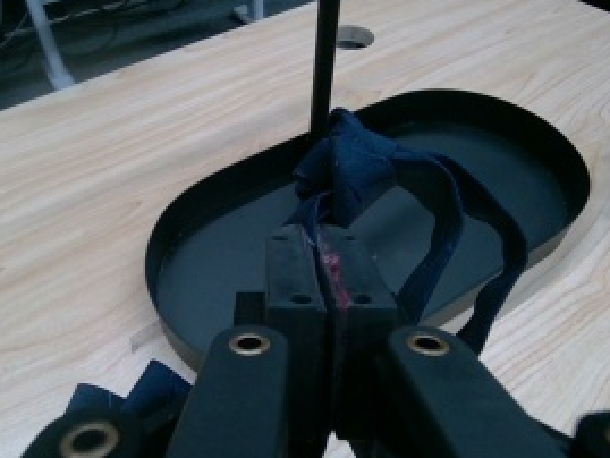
Query: camera-to-point (604,78) minus camera-to-point (373,438)?
Result: 15.1in.
Query: Where along the depth axis is point (37,311), counting from the camera?
Result: 10.7in.
Query: Which of point (407,431) and point (148,94) is the camera farther from?
Result: Point (148,94).
Query: Point (407,431) is how far from point (200,295)?
Result: 9.2in.
Query: Is point (275,69) out past 50in from the camera? True or false?
Result: False.
Query: I want to know how far point (200,295) is from the camera.
Result: 11.3in.
Query: Calculate the distance from point (148,94) to point (373,438).
Result: 15.9in.
